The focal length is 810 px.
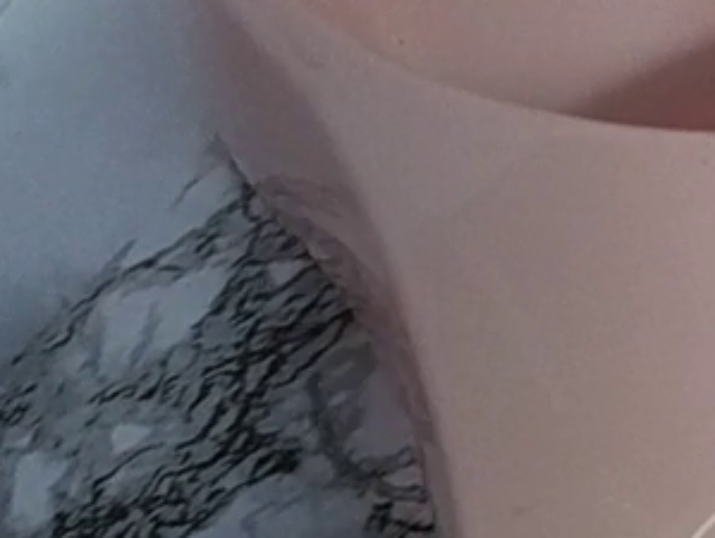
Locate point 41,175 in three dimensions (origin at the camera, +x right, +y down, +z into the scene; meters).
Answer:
(-0.068, -0.021, 0.165)

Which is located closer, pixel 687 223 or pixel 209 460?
pixel 687 223

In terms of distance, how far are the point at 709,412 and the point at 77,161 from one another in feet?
0.450

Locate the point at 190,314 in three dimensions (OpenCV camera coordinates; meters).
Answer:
(-0.031, 0.008, 0.147)

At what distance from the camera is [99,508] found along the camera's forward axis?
140 millimetres

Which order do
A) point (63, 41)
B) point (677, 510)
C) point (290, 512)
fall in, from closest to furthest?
point (677, 510) → point (290, 512) → point (63, 41)

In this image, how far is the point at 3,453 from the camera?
148mm

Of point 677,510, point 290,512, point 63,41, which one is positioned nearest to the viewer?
point 677,510

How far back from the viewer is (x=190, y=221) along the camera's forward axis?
153 mm

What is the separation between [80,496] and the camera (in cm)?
14.1

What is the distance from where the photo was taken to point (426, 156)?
0.271 ft

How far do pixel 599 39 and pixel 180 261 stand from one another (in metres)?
0.087

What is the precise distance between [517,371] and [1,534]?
0.384 ft

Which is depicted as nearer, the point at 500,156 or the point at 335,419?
the point at 500,156

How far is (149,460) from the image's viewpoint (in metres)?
0.140

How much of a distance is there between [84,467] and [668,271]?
0.113 meters

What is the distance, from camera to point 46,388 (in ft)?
0.490

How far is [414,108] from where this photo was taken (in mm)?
85

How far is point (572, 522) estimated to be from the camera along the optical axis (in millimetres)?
68

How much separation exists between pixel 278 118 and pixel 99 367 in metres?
0.074

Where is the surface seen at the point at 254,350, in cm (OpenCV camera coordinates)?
(-1.8, 1.4, 14.2)

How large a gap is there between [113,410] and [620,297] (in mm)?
103

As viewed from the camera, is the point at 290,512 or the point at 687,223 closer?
the point at 687,223
